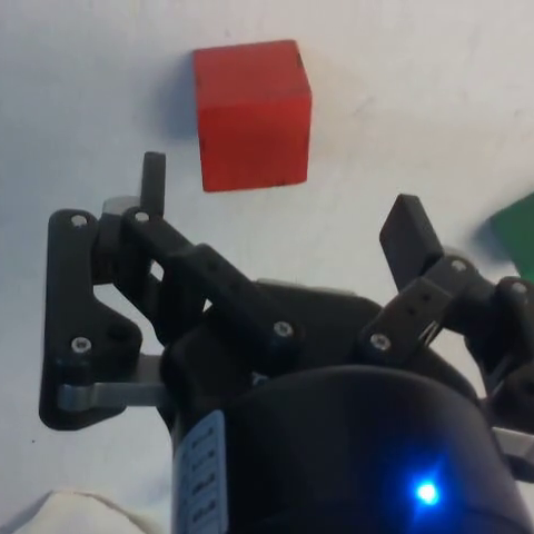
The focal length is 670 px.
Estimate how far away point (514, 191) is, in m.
0.394
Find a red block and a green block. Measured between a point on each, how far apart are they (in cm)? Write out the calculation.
Red block: at (253, 91), depth ≈ 29.6 cm
Green block: at (514, 223), depth ≈ 39.4 cm
Offset across the image ≈ 16.8 cm
Depth offset = 39.4 − 29.6 = 9.8 cm
Total distance = √(offset across the image² + depth offset²) = √(16.8² + 9.8²) = 19.4 cm
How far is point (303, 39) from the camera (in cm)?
32.2
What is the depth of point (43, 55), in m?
0.325
